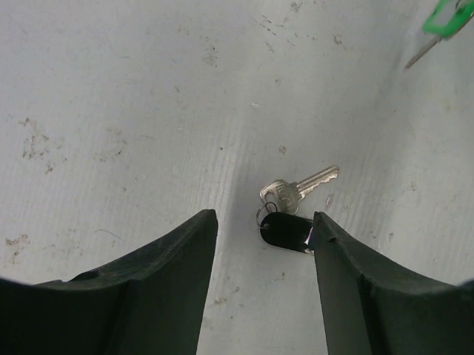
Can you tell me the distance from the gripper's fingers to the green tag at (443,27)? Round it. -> Looks like 17cm.
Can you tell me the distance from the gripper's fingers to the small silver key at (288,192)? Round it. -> Looks like 6cm.
